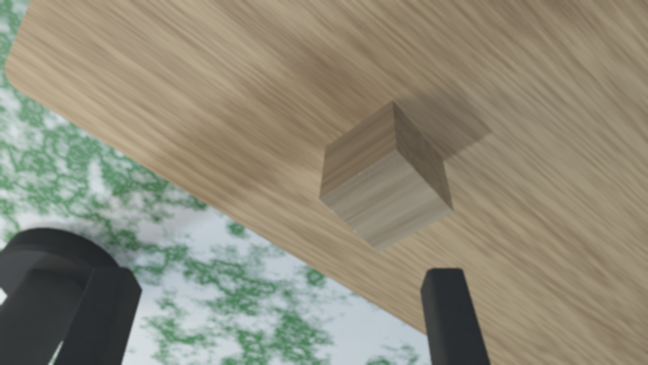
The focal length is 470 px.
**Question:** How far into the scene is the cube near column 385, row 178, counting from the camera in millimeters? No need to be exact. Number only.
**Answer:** 233

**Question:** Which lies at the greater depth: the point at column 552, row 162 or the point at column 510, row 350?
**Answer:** point at column 510, row 350

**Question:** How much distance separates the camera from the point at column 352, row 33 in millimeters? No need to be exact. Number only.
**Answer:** 240

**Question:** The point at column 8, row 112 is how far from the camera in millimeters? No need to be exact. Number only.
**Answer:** 285

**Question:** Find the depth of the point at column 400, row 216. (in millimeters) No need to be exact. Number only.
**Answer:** 247

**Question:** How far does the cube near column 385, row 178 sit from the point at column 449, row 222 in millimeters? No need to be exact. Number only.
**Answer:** 99

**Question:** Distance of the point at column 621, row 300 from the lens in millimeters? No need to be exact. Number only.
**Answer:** 346

